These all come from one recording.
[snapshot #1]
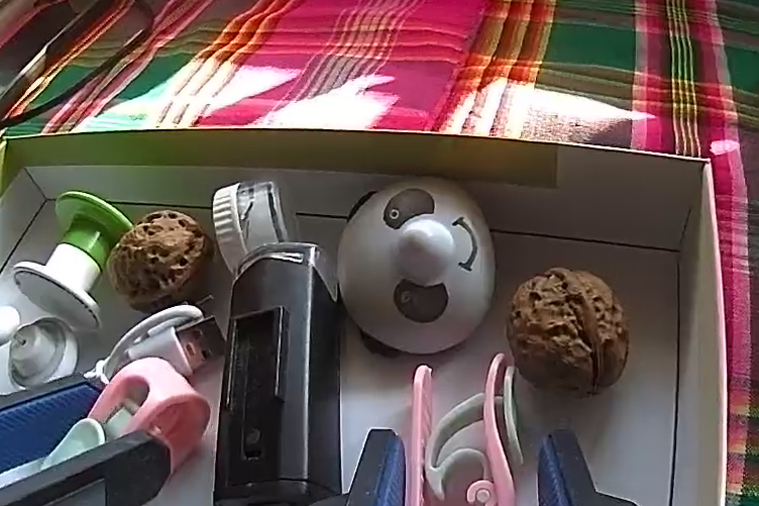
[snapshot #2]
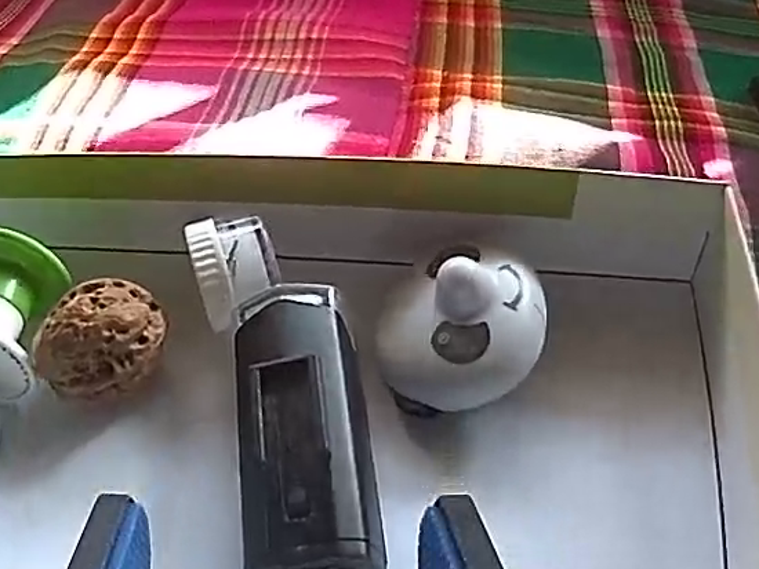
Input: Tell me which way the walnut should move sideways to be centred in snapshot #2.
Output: right
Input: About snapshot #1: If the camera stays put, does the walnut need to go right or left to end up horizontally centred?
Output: left
